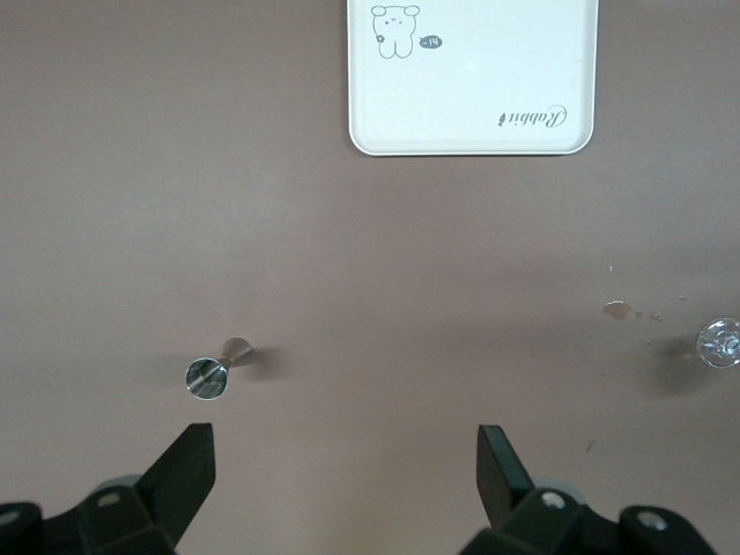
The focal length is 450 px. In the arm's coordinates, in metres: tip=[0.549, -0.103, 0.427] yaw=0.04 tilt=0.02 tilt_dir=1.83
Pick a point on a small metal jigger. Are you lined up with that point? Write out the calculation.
Small metal jigger: pixel (215, 370)
Spot straight below the gripper: (367, 306)
Offset right in the image ≈ -0.171 m
Offset up in the image ≈ -0.057 m
Image right, in the arm's axes = (cos(yaw), sin(yaw)) = (cos(0.04), sin(0.04)) = (0.999, 0.040)
Image up, in the arm's axes = (-sin(yaw), cos(yaw)) = (-0.040, 0.999)
Move = offset right · image right + offset up · image up = -0.171 · (0.999, 0.040) + (-0.057) · (-0.040, 0.999) = (-0.169, -0.064) m
Goal = tip + move = (0.549, -0.103) + (-0.169, -0.064) = (0.380, -0.167) m
Length of the move = √((-0.169)² + (-0.064)²) = 0.181 m
Lined up (within 0.02 m)? 0.181 ≥ 0.02, so no
